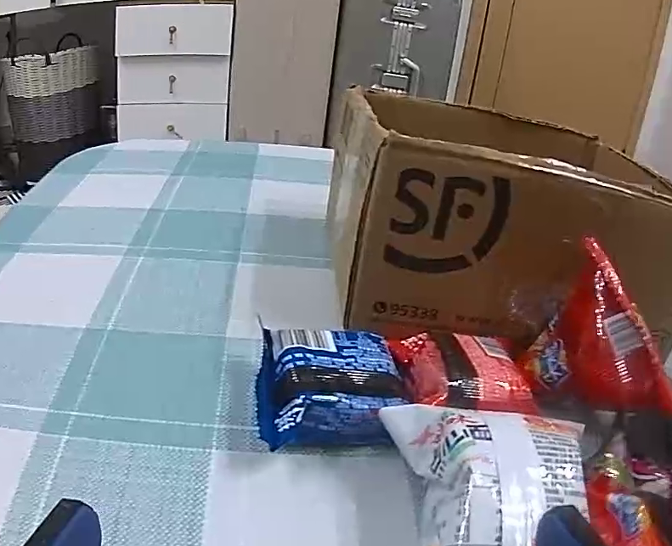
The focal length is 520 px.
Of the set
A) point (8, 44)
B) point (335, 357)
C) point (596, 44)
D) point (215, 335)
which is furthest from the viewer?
point (596, 44)

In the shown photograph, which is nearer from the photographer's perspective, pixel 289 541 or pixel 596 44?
pixel 289 541

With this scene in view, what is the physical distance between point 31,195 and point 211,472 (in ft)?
1.06

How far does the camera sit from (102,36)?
167.3 centimetres

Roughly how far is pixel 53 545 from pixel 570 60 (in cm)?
254.0

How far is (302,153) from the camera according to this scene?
1.742 feet

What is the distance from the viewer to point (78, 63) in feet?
4.74

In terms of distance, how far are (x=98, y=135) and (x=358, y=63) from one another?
89.7 centimetres

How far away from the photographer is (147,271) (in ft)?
0.97

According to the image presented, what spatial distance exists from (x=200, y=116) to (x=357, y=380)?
5.003 ft

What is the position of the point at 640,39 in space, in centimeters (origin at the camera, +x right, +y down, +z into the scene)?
(146.3, -119.6, 205.2)

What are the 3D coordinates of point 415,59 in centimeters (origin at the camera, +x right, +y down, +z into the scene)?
(24.6, -66.5, 150.7)

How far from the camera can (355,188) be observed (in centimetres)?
25.4

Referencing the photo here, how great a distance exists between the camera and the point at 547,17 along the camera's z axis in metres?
1.98

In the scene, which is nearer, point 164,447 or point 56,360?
point 164,447

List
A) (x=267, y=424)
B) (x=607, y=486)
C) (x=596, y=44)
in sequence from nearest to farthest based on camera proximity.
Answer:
(x=607, y=486)
(x=267, y=424)
(x=596, y=44)

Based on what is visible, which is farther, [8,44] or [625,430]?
[8,44]

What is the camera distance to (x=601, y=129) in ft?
7.51

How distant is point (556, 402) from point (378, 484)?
0.09 m

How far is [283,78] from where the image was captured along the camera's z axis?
152.0cm

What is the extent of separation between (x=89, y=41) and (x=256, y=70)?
0.80 m

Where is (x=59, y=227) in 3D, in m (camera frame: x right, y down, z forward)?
(-0.195, -0.039, 0.337)

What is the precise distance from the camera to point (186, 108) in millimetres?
1537
